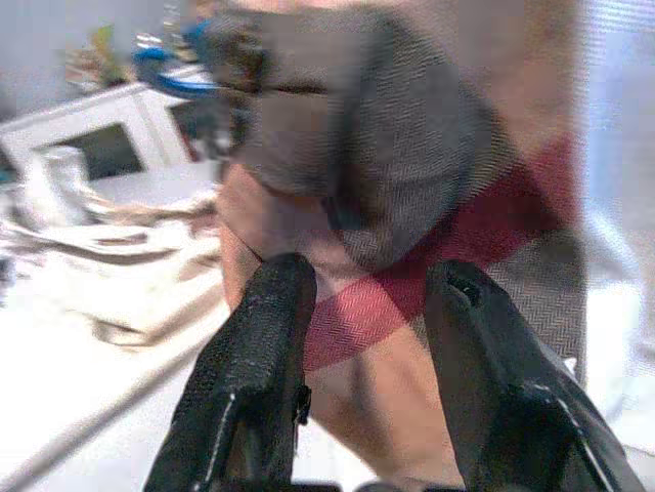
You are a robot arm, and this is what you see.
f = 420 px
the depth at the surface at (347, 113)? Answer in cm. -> The range from the camera to the surface at (347, 113) is 8.0 cm.
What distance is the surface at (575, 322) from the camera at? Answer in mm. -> Looking through the camera, the surface at (575, 322) is about 101 mm away.
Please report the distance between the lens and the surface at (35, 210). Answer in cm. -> The distance between the lens and the surface at (35, 210) is 43.6 cm.
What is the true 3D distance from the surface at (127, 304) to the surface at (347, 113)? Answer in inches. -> The real-world distance between the surface at (127, 304) and the surface at (347, 113) is approximately 13.5 in.
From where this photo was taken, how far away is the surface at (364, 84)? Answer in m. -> From the viewpoint of this photo, the surface at (364, 84) is 0.078 m away.
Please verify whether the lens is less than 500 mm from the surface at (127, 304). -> Yes.
